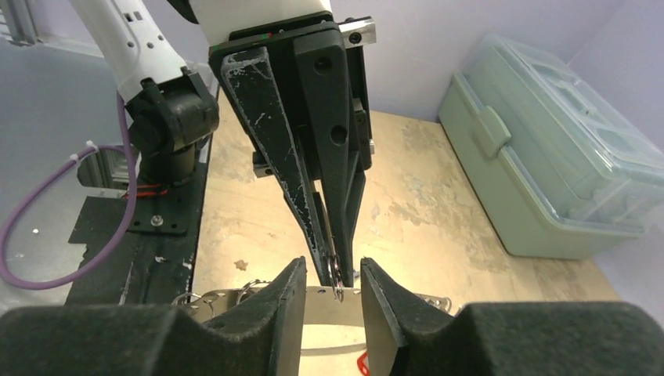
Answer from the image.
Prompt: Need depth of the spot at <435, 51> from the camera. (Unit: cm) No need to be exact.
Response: Approx. 71 cm

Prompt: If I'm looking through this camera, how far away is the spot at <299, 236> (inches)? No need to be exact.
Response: Approx. 19 in

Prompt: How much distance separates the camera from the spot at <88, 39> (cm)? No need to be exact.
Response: Approx. 58 cm

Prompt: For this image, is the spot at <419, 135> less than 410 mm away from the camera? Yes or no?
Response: No

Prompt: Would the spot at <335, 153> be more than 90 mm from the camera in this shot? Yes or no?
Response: Yes

